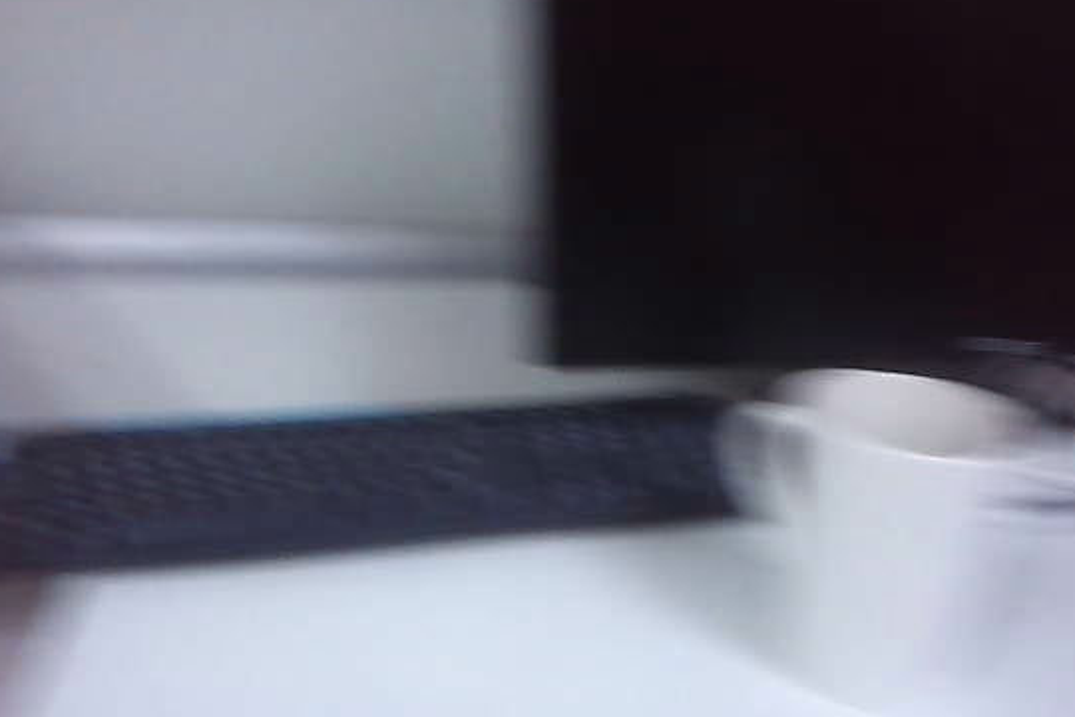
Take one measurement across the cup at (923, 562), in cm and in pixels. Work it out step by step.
True size ≈ 14.5 cm
Edge pixels: (863, 372), (961, 683)
Size in the image = sqrt((961 - 863)^2 + (683 - 372)^2) = 326 px
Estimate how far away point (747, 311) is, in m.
0.485
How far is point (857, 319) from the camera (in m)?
0.495
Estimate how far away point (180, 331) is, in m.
0.631
